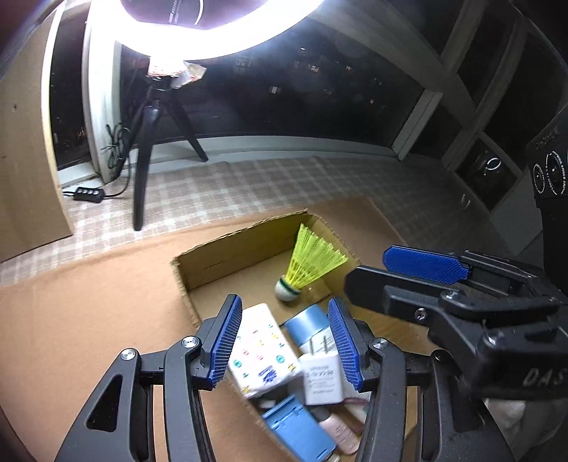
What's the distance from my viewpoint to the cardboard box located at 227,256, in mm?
Approx. 222 millimetres.

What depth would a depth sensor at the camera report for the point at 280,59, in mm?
Approx. 313 millimetres.

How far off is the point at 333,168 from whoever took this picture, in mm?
Approx. 492 millimetres.

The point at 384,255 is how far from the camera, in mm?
Approx. 142 millimetres.

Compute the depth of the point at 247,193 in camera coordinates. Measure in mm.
Approx. 351 millimetres.

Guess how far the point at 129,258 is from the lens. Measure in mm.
Approx. 218 millimetres.

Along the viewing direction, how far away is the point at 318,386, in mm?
Approx. 159 millimetres.

